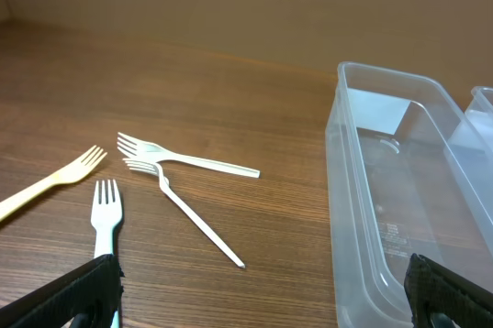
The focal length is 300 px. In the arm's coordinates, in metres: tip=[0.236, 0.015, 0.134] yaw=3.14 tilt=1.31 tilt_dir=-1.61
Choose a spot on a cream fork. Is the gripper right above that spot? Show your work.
Cream fork: pixel (34, 189)
Going straight down, the gripper lands: below the image
Error right in the image ≈ -0.195 m
Error up in the image ≈ 0.141 m
Image right, in the arm's axes = (cos(yaw), sin(yaw)) = (cos(3.14), sin(3.14)) = (-1.000, 0.002)
Image up, in the arm's axes = (-sin(yaw), cos(yaw)) = (-0.002, -1.000)
Move = error right × image right + error up × image up = -0.195 × (-1.000, 0.002) + 0.141 × (-0.002, -1.000) = (0.195, -0.141) m
Goal = tip + move = (0.236, 0.015) + (0.195, -0.141) = (0.431, -0.126) m
Length of the move = √(0.195² + (-0.141)²) = 0.241 m
Lined up (within 0.02 m)? 0.241 ≥ 0.02, so no
